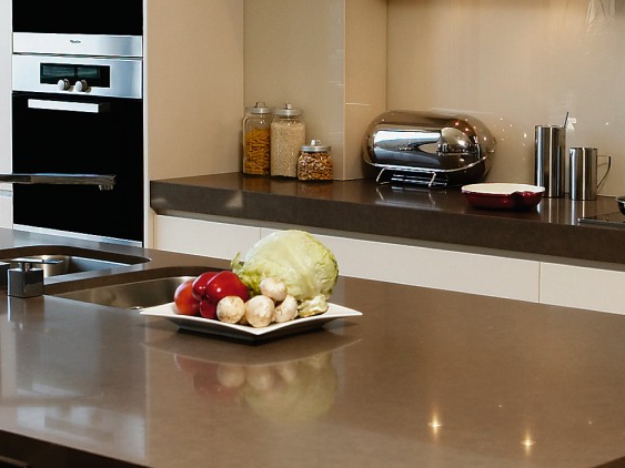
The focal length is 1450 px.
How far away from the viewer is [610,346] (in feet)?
6.73

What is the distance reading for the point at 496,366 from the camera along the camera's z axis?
191 cm

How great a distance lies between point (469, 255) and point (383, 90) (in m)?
1.07

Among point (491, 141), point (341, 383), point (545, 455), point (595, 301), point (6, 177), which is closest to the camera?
point (545, 455)

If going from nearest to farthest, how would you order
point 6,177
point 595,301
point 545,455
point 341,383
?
point 545,455, point 341,383, point 6,177, point 595,301

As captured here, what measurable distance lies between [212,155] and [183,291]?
95.5 inches

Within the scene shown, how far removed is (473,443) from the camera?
1.52m

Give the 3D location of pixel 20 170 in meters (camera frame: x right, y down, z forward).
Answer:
(-0.93, -0.20, 4.72)

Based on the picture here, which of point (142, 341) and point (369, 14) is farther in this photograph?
point (369, 14)

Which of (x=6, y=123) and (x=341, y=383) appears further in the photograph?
(x=6, y=123)

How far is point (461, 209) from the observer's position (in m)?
3.78

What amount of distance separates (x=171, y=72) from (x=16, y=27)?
0.63m

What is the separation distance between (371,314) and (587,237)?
126 centimetres

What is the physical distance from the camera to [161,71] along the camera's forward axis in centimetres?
439

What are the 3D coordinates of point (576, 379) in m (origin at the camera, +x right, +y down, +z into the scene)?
(0.34, 0.19, 1.83)

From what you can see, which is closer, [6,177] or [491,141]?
[6,177]

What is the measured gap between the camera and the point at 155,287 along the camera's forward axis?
2662 millimetres

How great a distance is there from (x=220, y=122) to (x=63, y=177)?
2.16m

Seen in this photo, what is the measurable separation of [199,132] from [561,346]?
2624 mm

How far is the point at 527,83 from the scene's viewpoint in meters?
4.26

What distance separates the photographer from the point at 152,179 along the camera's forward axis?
4.38 m

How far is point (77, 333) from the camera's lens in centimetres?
214

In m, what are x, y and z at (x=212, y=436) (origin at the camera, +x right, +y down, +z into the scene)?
(-0.11, 0.22, 1.56)
